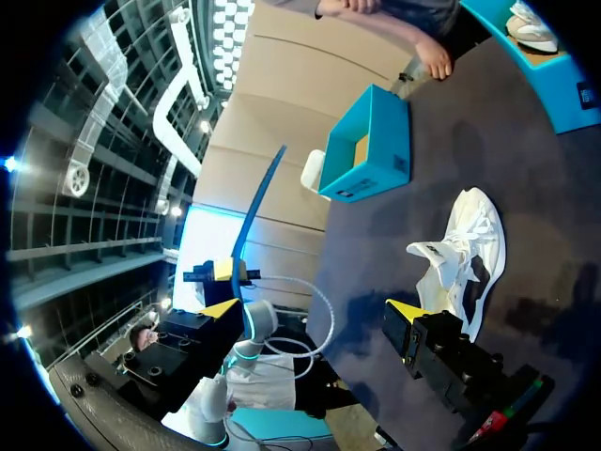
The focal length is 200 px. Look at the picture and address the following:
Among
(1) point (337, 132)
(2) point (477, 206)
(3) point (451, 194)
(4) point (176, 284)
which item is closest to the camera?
(2) point (477, 206)

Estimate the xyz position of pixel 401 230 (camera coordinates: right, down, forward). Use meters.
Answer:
(0.224, -0.001, 0.473)

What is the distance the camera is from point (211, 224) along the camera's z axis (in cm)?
168.8

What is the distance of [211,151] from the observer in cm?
181.6

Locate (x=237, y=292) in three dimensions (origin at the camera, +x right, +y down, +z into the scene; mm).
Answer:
(-96, 76, 225)

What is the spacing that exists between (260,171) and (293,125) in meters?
0.680

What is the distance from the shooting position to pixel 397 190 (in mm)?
516

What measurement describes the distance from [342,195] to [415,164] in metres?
0.315

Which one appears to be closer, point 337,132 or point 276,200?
point 337,132

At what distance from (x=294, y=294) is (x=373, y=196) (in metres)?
1.815

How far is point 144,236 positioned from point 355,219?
6596 mm

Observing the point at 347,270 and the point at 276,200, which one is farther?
the point at 276,200

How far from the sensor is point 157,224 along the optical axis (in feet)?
16.084

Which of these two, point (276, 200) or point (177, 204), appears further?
point (177, 204)

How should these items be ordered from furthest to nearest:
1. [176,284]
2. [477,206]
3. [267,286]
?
[267,286] > [176,284] > [477,206]

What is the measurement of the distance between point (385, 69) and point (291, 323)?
121.22 inches

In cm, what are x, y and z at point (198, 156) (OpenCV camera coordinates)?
(-352.4, -228.6, 500.2)

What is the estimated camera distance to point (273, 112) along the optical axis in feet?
6.506

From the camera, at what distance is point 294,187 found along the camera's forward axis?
2096 millimetres

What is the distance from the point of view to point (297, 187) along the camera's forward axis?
82.82 inches

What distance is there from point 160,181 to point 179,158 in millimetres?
1010

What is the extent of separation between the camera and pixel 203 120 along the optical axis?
15.756 feet

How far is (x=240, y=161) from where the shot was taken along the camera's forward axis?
6.273 feet
